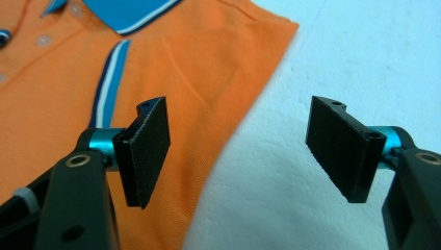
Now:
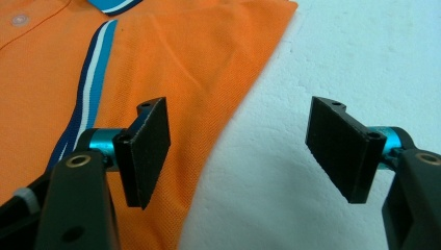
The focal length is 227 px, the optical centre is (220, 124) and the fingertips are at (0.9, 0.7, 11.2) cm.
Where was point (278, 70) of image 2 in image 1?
[279, 87]
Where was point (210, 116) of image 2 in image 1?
[213, 131]
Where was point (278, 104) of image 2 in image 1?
[278, 120]
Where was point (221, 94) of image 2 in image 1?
[224, 110]
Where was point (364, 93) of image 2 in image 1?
[361, 110]
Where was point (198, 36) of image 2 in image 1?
[204, 56]
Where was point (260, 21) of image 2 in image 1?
[263, 41]
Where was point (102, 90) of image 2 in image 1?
[115, 105]
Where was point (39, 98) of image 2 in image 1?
[57, 112]
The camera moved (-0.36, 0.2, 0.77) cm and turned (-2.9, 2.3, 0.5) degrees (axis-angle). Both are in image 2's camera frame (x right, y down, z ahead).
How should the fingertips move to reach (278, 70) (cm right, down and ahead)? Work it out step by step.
In image 1: (279, 87)
Lens distortion: small
Corrected for the turn = (279, 87) rotated by (2.9, -2.3, -0.5) degrees = (270, 75)
Shift in x = 270 - 278 = -8 px, too small to triangulate
Depth: about 14.3 cm
Right of the camera = (x - centre x) * depth / focal length = (278 - 220) * 14.3 / 227 = 3.7 cm
Down from the camera = (y - centre y) * depth / focal length = (70 - 124) * 14.3 / 227 = -3.4 cm
Offset = (right, down, depth) - fingertips = (3.7, -3.4, 14.3) - (0.9, 0.7, 11.2) = (2.8, -4.1, 3.1) cm
Would the fingertips close on that exact spot? no
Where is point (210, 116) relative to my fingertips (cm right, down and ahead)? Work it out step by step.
In image 1: (213, 131)
Lens distortion: small
Corrected for the turn = (213, 131) rotated by (2.9, -2.3, -0.5) degrees = (204, 120)
Shift in x = 204 - 210 = -6 px, too small to triangulate
Depth: about 12.9 cm
Right of the camera = (x - centre x) * depth / focal length = (210 - 220) * 12.9 / 227 = -0.6 cm
Down from the camera = (y - centre y) * depth / focal length = (116 - 124) * 12.9 / 227 = -0.5 cm
Offset = (right, down, depth) - fingertips = (-0.6, -0.5, 12.9) - (0.9, 0.7, 11.2) = (-1.5, -1.2, 1.7) cm
Would the fingertips close on that exact spot? no
